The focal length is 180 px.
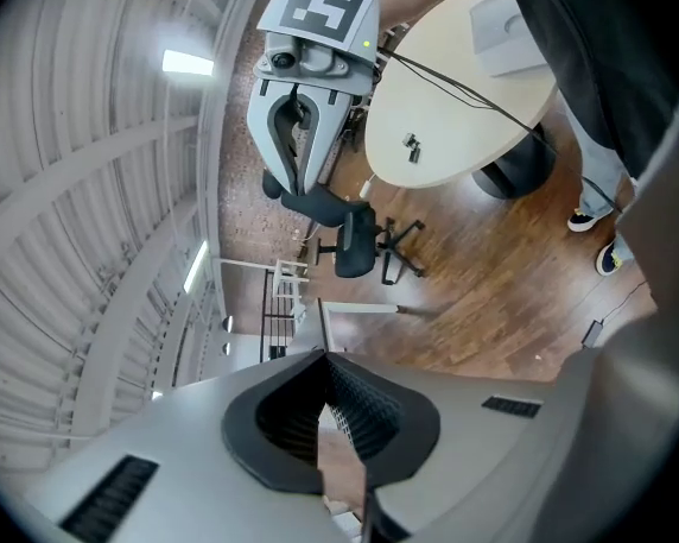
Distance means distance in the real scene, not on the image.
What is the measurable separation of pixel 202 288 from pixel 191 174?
323.2cm

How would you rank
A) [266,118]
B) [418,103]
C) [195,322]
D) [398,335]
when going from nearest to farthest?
[266,118]
[418,103]
[398,335]
[195,322]

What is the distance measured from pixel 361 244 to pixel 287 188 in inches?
41.74

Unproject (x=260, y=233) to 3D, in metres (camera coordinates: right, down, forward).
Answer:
(-1.997, -0.953, 4.200)

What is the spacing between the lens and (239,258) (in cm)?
465.0

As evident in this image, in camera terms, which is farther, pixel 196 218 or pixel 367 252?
pixel 196 218

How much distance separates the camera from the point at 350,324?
2.273 meters

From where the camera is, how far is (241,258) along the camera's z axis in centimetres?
466.5

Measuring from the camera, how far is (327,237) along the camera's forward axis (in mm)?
3504

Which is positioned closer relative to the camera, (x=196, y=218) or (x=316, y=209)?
(x=316, y=209)

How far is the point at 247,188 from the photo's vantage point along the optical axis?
3.273 meters

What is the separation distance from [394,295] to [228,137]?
3.778 metres

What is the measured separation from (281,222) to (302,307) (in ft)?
6.900

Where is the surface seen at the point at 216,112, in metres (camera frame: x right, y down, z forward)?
(-2.078, -2.722, 1.969)

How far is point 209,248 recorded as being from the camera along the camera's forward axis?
4.038 meters

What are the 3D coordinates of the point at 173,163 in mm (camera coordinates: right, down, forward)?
(-2740, -1768, 1947)

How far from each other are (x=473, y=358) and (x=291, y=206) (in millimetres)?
1663

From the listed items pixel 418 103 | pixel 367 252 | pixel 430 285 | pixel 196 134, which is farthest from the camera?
pixel 196 134

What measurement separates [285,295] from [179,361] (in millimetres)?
2835

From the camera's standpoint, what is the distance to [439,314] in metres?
1.184

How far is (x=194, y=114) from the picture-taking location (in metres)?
1.692

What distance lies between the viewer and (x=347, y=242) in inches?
41.39
